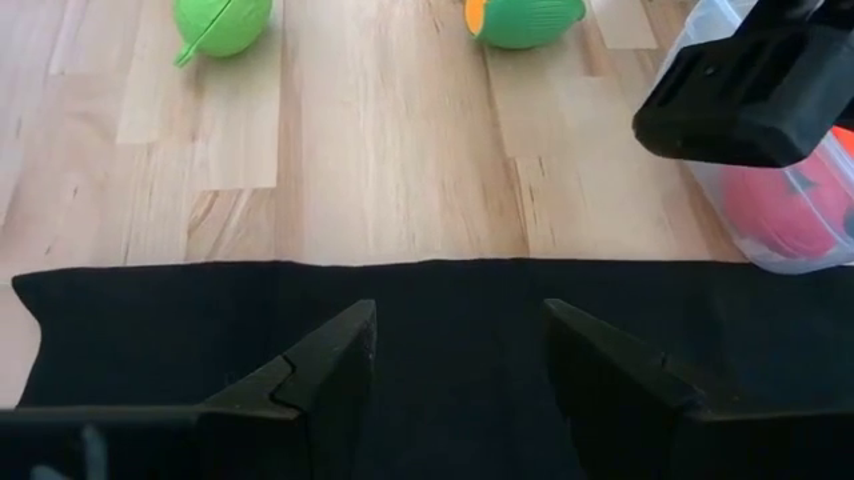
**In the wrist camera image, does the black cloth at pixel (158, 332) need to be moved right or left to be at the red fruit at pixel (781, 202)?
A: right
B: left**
A: right

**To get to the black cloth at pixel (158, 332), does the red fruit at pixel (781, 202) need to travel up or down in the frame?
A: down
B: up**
A: down

